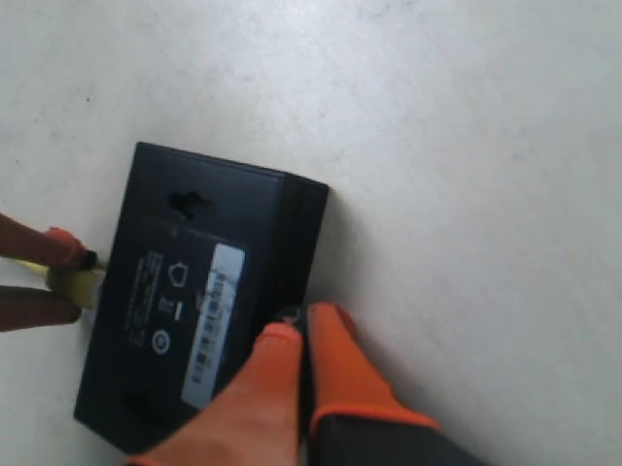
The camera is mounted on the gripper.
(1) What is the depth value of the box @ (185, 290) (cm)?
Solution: Approximately 11.6 centimeters.
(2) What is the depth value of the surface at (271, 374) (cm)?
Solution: Approximately 8.3 centimeters.
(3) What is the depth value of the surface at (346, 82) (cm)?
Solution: Approximately 12.7 centimeters.
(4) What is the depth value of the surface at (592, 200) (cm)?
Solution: Approximately 9.8 centimeters.
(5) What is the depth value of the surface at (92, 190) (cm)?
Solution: Approximately 17.5 centimeters.
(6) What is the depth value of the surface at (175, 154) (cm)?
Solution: Approximately 12.1 centimeters.
